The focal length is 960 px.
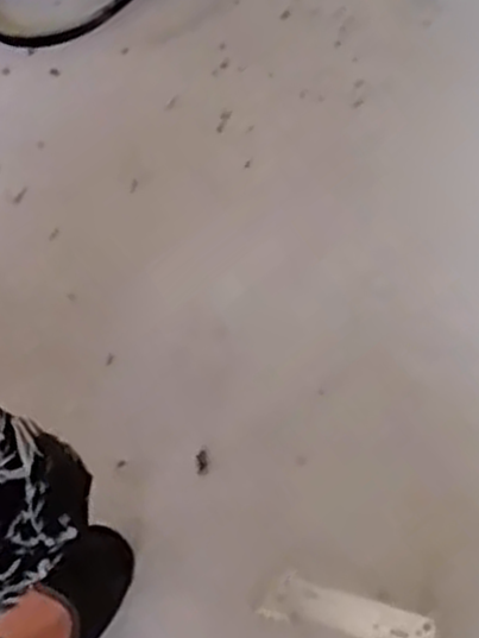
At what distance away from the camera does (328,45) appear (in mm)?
1110

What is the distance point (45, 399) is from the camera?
86.3 centimetres

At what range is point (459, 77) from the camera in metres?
1.102

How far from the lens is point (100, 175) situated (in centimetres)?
98.1

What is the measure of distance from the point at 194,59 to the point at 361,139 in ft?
0.715

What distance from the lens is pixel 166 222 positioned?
0.962 metres

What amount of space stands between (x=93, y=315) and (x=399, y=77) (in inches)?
18.14

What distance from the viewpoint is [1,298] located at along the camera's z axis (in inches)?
35.70

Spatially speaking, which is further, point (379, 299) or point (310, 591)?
point (379, 299)

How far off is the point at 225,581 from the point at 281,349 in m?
0.222

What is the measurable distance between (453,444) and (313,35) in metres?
0.511

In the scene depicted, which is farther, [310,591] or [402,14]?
[402,14]

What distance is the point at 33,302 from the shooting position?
909mm

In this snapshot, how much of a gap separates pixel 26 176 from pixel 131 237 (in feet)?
0.441

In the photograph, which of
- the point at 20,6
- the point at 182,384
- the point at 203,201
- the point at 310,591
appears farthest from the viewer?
the point at 20,6

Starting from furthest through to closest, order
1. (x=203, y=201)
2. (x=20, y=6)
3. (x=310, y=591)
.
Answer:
1. (x=20, y=6)
2. (x=203, y=201)
3. (x=310, y=591)

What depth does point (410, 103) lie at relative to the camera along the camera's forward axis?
1.076 metres

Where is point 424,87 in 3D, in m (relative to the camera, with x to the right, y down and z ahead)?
(0.211, -0.264, 1.090)

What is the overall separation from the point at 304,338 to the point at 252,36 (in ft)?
1.334

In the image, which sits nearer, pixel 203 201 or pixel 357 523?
pixel 357 523

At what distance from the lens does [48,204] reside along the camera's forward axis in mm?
965

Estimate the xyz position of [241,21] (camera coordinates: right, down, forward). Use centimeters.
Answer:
(0.3, -35.4, 112.3)

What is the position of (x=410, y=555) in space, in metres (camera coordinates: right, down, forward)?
(0.144, 0.200, 0.834)
